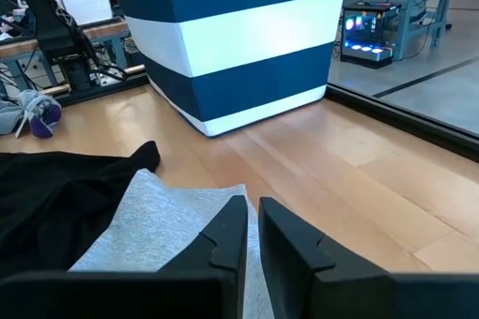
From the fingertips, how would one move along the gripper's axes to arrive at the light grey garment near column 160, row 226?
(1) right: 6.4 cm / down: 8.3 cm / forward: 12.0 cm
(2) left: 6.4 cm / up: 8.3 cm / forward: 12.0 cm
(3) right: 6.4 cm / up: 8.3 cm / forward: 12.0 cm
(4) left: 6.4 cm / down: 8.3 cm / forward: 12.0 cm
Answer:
4
